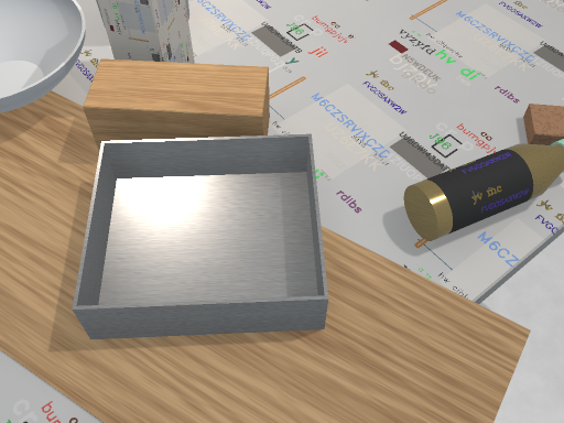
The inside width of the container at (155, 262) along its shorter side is 162 mm.
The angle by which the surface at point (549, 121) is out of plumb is 90 degrees.
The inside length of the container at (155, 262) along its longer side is 184 mm.
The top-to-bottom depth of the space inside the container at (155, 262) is 50 mm.
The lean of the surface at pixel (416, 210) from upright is 0 degrees.
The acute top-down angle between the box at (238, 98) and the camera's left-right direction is 4 degrees.
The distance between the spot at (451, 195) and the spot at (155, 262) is 261 mm.
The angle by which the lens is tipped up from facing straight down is 36 degrees.
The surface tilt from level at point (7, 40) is 37 degrees.
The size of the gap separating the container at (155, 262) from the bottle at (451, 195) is 82 mm.
